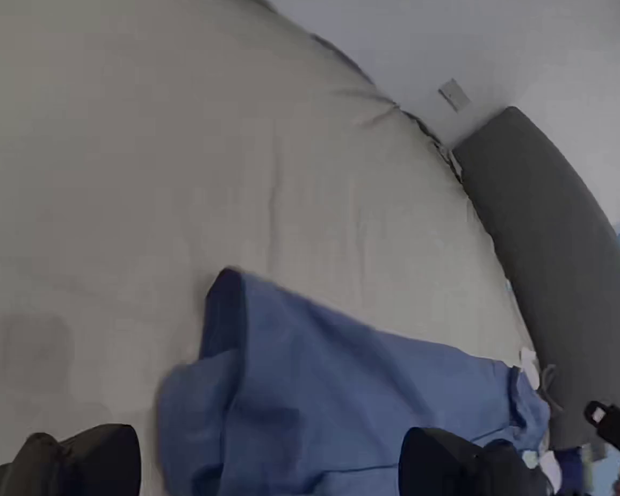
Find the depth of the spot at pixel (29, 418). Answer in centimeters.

~7.6 centimeters

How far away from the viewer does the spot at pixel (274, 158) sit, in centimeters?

~31.8 centimeters

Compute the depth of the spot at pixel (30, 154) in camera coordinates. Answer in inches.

~5.5 inches

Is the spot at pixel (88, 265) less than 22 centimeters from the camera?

yes

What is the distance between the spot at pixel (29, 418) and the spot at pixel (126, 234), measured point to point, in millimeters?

~117 millimeters

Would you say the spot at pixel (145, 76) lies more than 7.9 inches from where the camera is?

yes

